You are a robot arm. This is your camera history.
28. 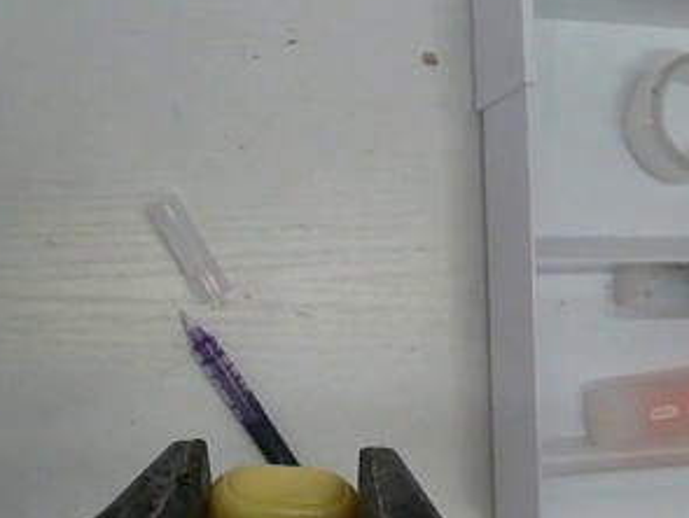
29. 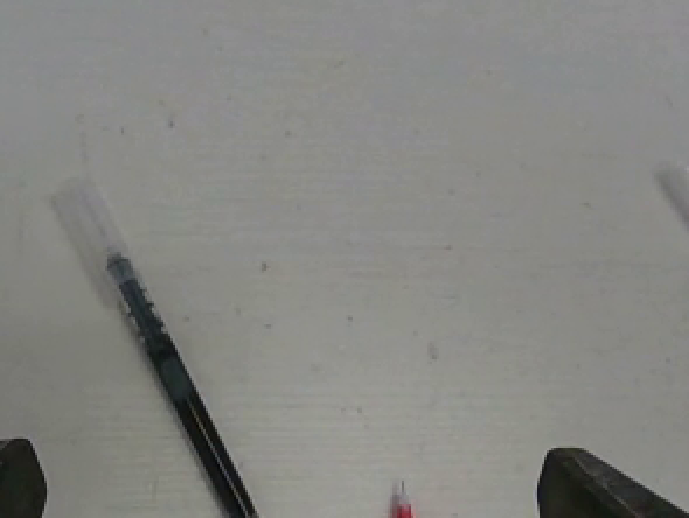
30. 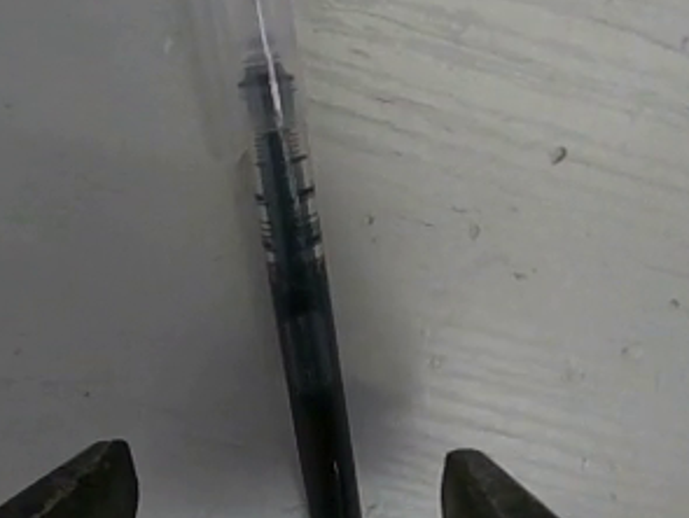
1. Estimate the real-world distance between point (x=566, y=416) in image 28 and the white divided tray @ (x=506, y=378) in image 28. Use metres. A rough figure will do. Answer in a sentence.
The 3D distance between point (x=566, y=416) in image 28 and the white divided tray @ (x=506, y=378) in image 28 comes to 0.04 meters.
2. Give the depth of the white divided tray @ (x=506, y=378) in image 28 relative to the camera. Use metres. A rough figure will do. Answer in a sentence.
The distance between the lens and the white divided tray @ (x=506, y=378) in image 28 is 0.35 meters.
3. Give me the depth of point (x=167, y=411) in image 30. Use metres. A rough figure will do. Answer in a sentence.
Judging by eye, point (x=167, y=411) in image 30 is 0.16 meters from the camera.
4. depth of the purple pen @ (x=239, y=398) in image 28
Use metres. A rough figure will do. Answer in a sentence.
The camera depth at the purple pen @ (x=239, y=398) in image 28 is 0.33 meters.
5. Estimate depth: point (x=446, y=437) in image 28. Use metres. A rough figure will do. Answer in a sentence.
The distance between the camera and point (x=446, y=437) in image 28 comes out to 0.36 meters.
